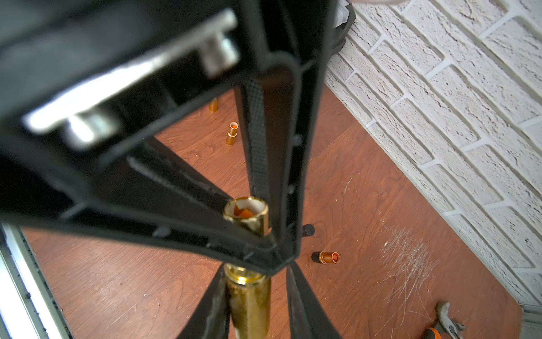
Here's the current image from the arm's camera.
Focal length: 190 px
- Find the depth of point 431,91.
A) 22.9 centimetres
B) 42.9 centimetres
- B)
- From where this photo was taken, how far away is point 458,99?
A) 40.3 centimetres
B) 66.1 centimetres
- A)
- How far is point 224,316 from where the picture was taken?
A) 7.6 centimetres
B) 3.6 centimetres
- A)
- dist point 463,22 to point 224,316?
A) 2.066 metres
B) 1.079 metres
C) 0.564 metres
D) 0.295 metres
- C)
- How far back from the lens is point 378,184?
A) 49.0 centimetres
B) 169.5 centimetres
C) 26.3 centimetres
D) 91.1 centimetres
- A)
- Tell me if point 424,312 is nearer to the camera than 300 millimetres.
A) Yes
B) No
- B)
